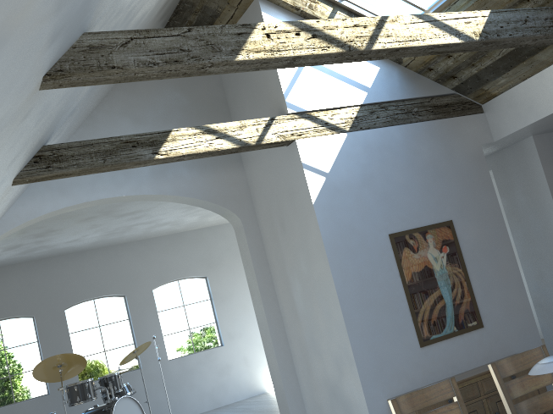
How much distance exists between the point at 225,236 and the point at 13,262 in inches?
135

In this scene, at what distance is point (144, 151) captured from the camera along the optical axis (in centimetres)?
613

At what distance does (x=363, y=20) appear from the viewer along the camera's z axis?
480 centimetres

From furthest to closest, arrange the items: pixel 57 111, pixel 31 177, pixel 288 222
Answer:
pixel 288 222, pixel 31 177, pixel 57 111

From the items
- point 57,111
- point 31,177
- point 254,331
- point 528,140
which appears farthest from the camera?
point 254,331

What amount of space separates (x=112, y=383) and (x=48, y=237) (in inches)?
82.8

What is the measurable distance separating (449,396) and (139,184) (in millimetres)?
4010

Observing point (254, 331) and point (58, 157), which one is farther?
point (254, 331)

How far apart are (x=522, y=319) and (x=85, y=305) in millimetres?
7297

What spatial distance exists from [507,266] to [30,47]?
5.33 meters

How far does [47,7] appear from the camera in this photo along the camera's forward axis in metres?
3.01

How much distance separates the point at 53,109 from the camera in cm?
504

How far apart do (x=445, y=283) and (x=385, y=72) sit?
6.92 feet

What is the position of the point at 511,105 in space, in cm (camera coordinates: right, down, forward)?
(232, -100, 722)

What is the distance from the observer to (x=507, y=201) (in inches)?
326

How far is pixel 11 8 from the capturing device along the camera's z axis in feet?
8.49

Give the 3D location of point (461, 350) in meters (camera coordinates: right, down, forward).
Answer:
(1.69, 1.32, 6.80)

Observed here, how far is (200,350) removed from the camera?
41.3 ft

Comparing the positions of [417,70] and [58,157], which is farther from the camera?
[417,70]

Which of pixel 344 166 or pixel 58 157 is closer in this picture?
pixel 58 157

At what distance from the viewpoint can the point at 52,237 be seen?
33.9 feet

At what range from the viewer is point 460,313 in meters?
6.89

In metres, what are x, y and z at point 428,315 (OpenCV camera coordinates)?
(1.37, 0.98, 6.75)
